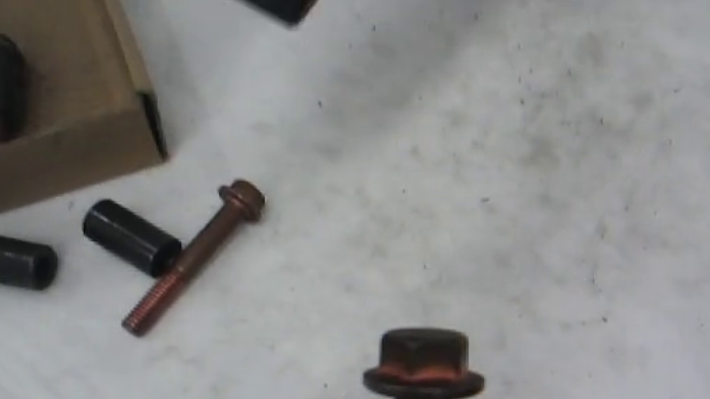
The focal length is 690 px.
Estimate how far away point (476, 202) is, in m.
0.305
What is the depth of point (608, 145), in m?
0.325
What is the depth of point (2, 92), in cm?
29.3
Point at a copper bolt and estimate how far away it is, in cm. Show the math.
Position in the image: (243, 200)
Edge pixels: (123, 321), (256, 187)
Size in the image = √((256 - 123)² + (321 - 187)²) = 189 px
True size ≈ 7.3 cm
Distance from the camera = focal length · true size / size in the image = 690 · 7.3 / 189 = 26.7 cm
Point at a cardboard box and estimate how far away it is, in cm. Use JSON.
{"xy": [92, 133], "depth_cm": 27.0}
